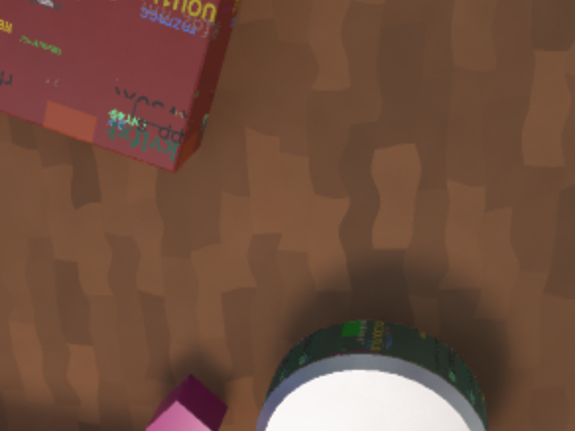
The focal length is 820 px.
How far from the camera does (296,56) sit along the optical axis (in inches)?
11.24

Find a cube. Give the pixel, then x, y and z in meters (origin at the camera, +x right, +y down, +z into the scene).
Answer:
(188,418), at (-0.039, 0.080, 0.317)

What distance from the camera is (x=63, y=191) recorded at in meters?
0.316

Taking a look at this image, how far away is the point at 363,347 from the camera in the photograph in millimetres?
289

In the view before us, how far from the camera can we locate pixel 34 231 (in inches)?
12.77

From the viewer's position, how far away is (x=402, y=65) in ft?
0.923

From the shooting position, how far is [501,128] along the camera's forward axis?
28.3 cm

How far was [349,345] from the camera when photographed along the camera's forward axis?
292 mm

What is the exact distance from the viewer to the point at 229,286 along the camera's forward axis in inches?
12.55
